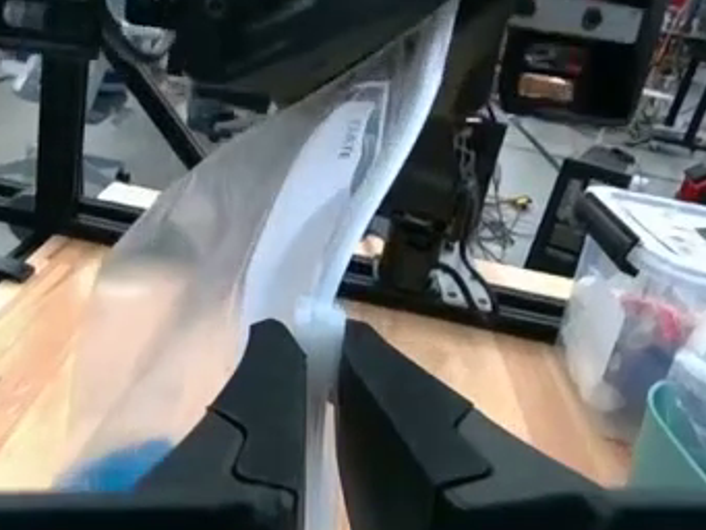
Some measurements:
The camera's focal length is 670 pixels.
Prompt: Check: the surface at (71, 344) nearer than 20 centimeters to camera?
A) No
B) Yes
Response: A

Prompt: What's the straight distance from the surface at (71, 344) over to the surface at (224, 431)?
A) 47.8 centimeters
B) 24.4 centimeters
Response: A

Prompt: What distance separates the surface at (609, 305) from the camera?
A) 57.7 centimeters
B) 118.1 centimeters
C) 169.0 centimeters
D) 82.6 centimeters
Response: A

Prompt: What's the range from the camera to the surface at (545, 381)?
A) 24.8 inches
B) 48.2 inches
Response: A

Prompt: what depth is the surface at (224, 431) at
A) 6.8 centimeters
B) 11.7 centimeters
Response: A

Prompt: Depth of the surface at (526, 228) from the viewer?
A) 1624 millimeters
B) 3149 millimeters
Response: B

